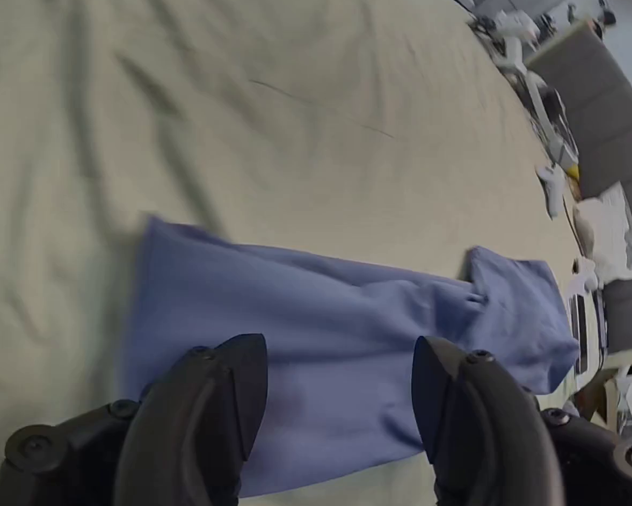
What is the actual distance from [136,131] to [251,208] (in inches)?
3.50

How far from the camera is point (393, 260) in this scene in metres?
0.238

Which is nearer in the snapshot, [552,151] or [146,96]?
[146,96]

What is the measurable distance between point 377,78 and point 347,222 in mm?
193

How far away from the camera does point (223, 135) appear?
18.9cm

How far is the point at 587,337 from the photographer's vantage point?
0.476m

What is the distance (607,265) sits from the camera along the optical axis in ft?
1.808

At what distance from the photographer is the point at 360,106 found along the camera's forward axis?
26.8cm

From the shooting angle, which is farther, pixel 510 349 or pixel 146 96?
pixel 510 349

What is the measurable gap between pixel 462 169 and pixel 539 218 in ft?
0.847

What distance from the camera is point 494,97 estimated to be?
1.663ft

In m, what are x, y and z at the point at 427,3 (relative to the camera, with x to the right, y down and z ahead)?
(0.256, -0.585, 0.518)

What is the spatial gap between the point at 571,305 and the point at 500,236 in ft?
0.972

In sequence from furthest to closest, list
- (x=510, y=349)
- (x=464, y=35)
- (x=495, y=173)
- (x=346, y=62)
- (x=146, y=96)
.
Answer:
1. (x=464, y=35)
2. (x=495, y=173)
3. (x=346, y=62)
4. (x=510, y=349)
5. (x=146, y=96)

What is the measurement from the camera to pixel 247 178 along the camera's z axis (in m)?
0.191

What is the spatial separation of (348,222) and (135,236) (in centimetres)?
14.5

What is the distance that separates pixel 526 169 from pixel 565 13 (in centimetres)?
443.9

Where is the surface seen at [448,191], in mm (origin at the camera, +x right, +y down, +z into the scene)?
(145, -65, 306)

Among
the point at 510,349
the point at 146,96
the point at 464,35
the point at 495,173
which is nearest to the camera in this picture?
the point at 146,96

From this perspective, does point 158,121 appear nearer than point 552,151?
Yes

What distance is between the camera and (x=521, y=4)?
1716 millimetres

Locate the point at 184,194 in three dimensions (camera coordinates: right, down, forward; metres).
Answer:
(-0.077, -0.032, 0.166)

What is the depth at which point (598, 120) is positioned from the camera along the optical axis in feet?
2.055
